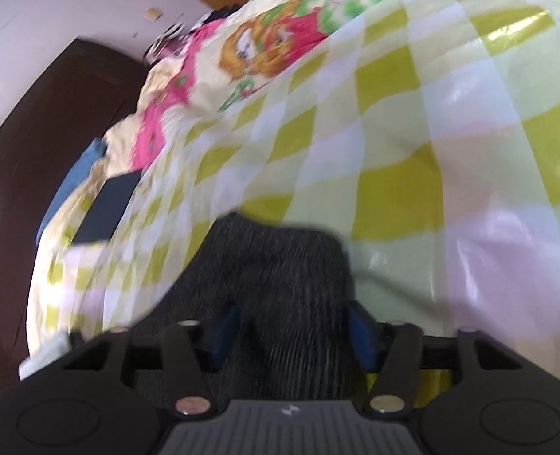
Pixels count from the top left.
Estimate depth: the spot at [152, 224]. (in metres) Answer: 0.489 m.
Let me know the depth of the spot at [300, 1]. (in metres) Answer: 0.473 m.
For my depth test, please say which of the spot at [402, 374] and the spot at [172, 125] is the farther object. Answer: The spot at [172, 125].
